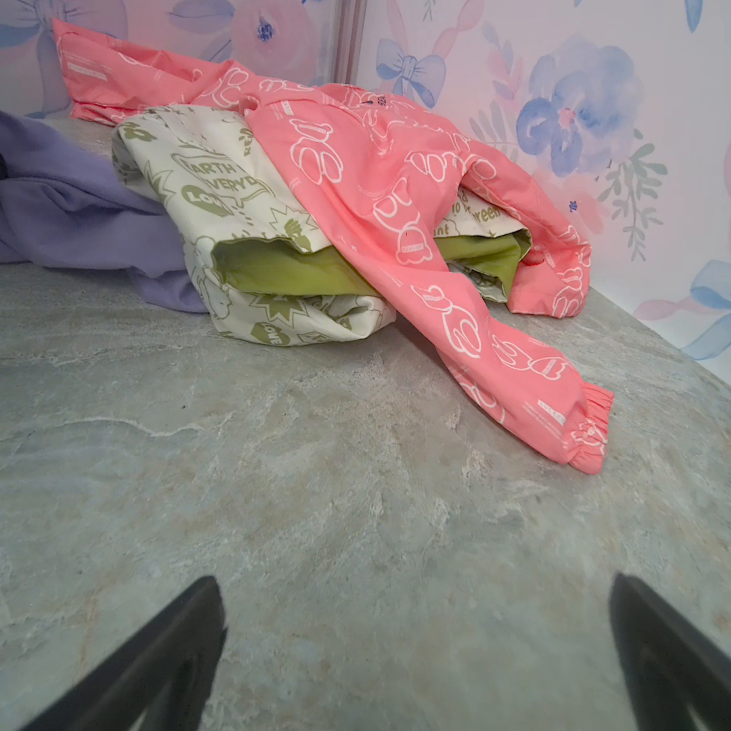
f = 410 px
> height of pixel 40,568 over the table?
Its height is 0.0 inches.
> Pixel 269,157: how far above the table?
It's 3.8 inches up.
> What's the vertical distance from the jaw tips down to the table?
The drop is 5.3 inches.
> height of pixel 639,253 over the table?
It's 2.0 inches up.
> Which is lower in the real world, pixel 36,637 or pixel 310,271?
Pixel 36,637 is lower.
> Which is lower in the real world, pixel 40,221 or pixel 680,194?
It's pixel 40,221.
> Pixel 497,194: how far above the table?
Its height is 3.7 inches.
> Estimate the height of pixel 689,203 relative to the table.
Its height is 4.8 inches.
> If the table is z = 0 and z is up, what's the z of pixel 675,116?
It's 7.2 inches up.
